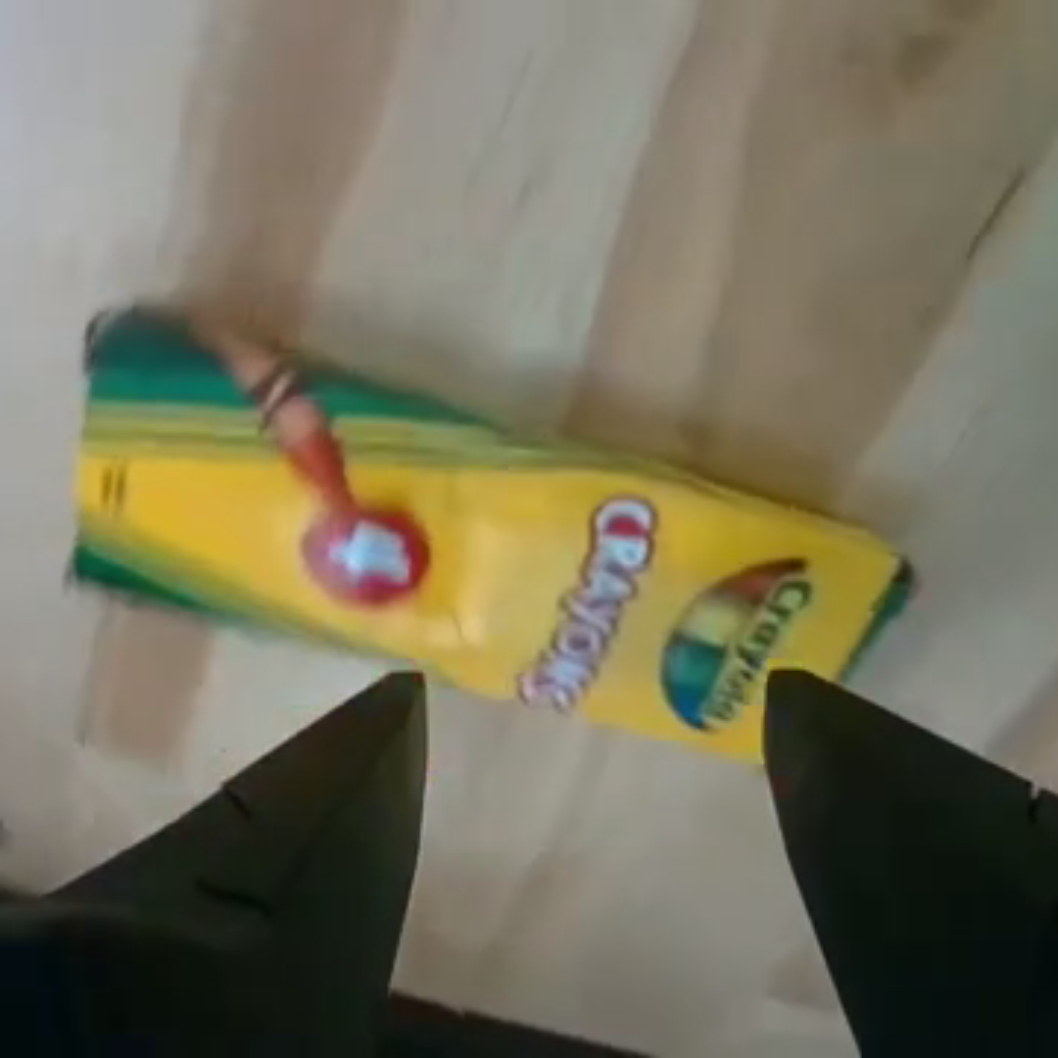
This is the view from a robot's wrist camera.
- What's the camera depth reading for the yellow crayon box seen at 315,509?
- 10.8 cm
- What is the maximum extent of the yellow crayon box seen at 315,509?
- 9.6 cm
